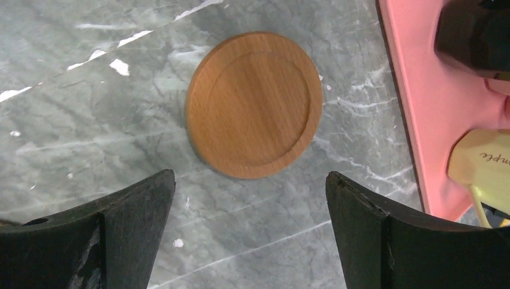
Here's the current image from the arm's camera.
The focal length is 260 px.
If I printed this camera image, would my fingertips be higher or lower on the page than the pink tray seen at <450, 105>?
lower
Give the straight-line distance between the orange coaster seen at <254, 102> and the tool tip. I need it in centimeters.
4.4
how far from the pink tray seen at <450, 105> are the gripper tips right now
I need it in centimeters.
22.5
